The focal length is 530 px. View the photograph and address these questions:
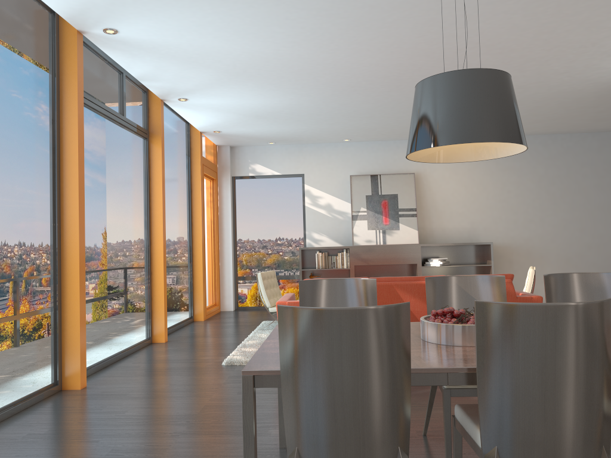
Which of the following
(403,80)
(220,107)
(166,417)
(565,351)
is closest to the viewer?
(565,351)

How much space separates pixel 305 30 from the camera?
4.84m

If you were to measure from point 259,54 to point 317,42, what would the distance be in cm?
65

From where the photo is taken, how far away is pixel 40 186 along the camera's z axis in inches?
172

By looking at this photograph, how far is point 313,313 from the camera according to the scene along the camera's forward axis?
1783 mm

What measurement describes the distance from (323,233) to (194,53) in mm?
5326

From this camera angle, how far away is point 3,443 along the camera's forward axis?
3.29 m

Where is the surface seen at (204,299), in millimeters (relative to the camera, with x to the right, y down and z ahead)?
(-1680, 1249, 8842)

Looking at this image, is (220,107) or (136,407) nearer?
(136,407)

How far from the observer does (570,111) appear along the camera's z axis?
26.7 feet

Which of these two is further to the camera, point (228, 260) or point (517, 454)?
point (228, 260)

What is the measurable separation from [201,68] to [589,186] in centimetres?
764

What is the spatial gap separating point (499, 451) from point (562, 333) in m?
0.48

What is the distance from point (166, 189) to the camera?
7600 mm

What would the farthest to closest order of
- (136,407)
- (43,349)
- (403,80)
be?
(403,80) > (43,349) > (136,407)

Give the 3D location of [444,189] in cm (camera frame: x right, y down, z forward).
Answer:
(263, -66, 997)

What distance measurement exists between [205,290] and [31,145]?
196 inches

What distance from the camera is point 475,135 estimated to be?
2.30 meters

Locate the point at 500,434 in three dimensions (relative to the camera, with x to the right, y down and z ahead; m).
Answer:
(0.68, 0.73, 1.83)

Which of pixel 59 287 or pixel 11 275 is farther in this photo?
pixel 59 287

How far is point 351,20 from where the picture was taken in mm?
4647

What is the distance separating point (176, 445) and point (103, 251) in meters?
2.88

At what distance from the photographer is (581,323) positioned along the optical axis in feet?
5.66
